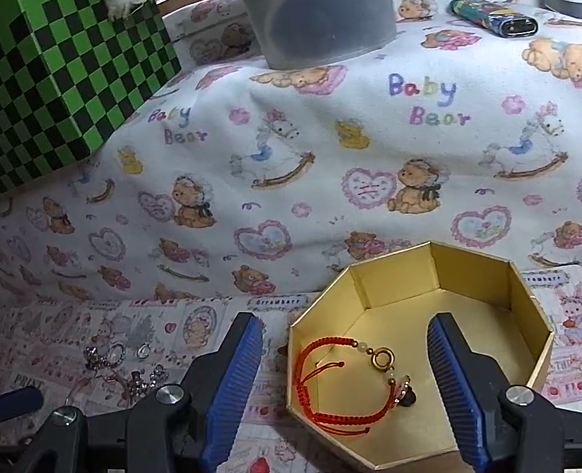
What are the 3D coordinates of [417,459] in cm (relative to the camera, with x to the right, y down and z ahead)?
(4.2, 8.1, 11.4)

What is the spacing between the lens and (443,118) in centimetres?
15.7

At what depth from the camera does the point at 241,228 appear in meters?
0.232

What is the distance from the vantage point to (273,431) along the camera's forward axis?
0.187 meters

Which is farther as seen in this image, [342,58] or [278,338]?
[278,338]

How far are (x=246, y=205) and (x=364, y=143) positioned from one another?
0.080m

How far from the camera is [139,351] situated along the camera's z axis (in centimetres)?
26.5

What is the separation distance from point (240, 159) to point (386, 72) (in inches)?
3.51

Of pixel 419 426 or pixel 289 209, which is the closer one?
pixel 419 426

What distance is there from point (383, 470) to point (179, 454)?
86 mm

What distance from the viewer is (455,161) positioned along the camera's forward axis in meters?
0.174

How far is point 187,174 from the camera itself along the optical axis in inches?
8.46

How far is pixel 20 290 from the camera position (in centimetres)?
36.4

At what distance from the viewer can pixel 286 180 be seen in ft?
0.681

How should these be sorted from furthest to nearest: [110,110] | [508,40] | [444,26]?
[110,110]
[444,26]
[508,40]

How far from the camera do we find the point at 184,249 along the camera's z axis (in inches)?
10.13

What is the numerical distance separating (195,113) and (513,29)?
0.548 ft

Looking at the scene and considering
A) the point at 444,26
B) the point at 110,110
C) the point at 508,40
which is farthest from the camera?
the point at 110,110

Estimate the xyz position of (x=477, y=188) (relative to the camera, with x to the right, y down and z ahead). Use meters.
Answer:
(0.099, -0.025, 0.185)

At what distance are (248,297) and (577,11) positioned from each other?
0.933 feet

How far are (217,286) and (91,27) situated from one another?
200 millimetres

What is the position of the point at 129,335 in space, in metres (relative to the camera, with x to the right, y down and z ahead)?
(-0.131, 0.079, 0.281)

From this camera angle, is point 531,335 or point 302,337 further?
point 302,337
